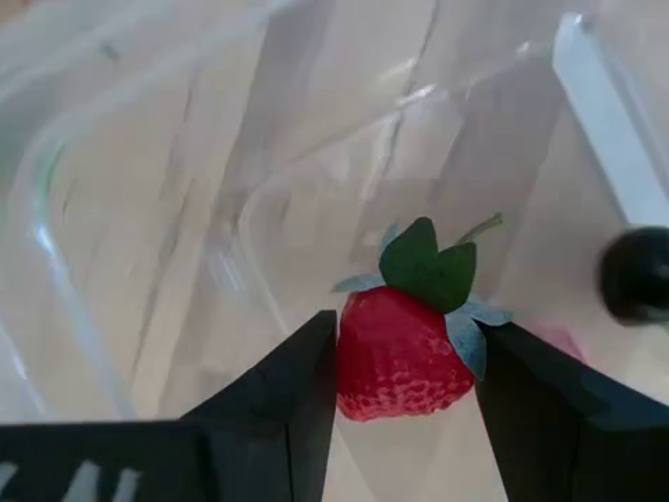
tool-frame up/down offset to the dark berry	0.8 cm up
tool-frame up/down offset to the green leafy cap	1.7 cm up
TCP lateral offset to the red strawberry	0.4 cm left
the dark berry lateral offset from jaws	6.7 cm right
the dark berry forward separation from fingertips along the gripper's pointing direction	1.4 cm
